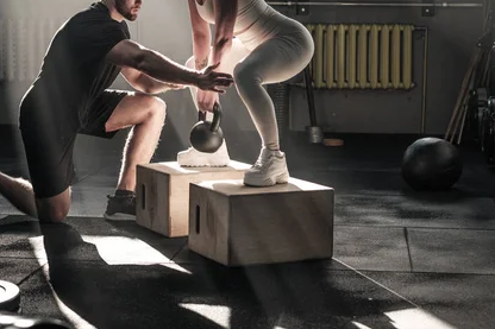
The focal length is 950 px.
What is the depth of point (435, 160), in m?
4.977
